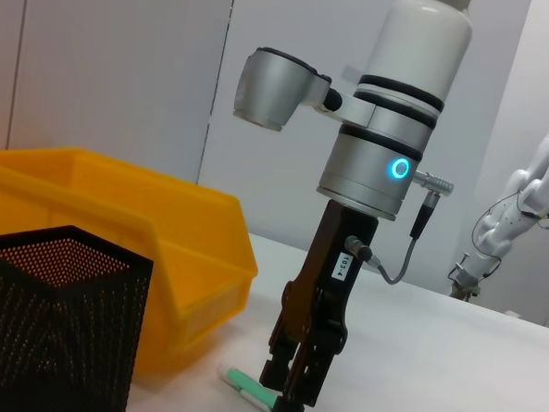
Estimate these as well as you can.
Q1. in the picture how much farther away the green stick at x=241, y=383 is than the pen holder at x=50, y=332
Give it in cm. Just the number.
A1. 14.7

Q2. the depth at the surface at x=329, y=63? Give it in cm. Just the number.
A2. 83.1

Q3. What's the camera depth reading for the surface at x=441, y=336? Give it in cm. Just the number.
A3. 63.2

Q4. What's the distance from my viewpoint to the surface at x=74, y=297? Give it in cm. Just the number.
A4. 28.3

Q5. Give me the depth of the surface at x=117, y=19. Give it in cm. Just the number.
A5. 59.7

